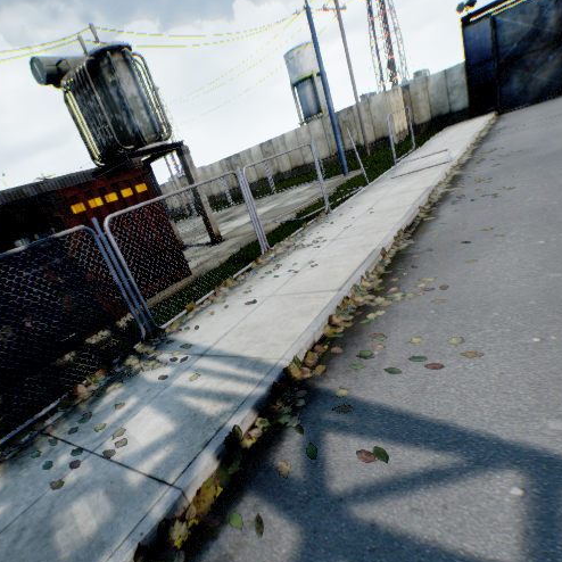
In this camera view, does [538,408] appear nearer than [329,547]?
No

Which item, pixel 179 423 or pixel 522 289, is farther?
pixel 522 289

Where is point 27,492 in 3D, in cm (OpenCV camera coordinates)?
(-253, 211, 329)

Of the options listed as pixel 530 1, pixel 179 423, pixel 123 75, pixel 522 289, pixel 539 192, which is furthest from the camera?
pixel 530 1

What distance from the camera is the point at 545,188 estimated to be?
7964 mm

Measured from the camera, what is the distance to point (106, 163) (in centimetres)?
1235

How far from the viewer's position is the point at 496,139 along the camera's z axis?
643 inches

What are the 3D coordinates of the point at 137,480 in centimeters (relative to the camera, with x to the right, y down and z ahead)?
(-129, 179, 301)

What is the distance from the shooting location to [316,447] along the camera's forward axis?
307cm

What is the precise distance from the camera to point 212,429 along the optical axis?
339 cm

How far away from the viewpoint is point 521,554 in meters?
1.94

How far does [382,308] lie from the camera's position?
5.15 meters

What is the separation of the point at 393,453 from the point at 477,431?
0.65 m

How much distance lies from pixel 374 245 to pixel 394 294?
2053 millimetres

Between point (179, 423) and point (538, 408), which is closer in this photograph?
point (538, 408)

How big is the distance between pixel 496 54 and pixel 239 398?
101 feet

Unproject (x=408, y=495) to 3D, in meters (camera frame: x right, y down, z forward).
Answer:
(0.87, 1.48, 2.43)

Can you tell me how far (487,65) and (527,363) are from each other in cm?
2960

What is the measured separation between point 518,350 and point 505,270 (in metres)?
1.95

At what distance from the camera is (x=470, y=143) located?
16.6 metres

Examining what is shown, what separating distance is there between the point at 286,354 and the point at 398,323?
1.48m

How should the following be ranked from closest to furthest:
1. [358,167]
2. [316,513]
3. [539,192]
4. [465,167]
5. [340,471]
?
[316,513], [340,471], [539,192], [465,167], [358,167]

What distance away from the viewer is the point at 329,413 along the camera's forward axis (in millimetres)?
3437
